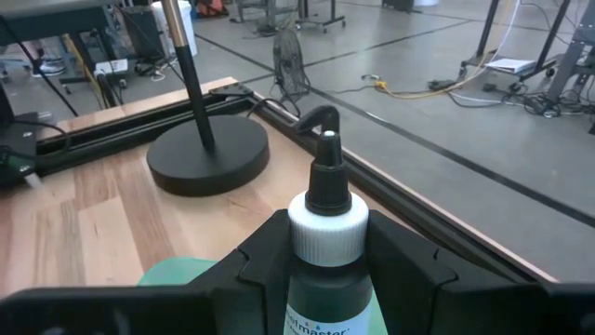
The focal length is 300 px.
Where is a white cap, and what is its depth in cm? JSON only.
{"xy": [327, 236], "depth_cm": 9.1}
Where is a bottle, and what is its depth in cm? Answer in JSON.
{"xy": [329, 297], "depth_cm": 9.5}
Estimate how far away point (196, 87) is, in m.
0.342
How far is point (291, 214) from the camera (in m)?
0.097
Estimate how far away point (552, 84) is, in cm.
225.8
